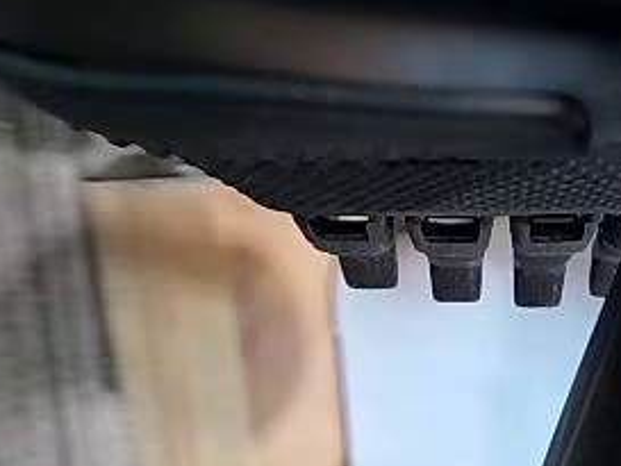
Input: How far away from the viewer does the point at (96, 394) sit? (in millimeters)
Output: It's about 656 mm away.
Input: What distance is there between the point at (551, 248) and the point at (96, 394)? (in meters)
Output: They're about 0.58 m apart.
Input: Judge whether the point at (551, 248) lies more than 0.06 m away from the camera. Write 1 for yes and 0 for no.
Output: 1
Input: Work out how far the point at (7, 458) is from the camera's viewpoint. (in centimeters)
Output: I'd say 62 cm.
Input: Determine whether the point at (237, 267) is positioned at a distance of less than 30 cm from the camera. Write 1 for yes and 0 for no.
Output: 0
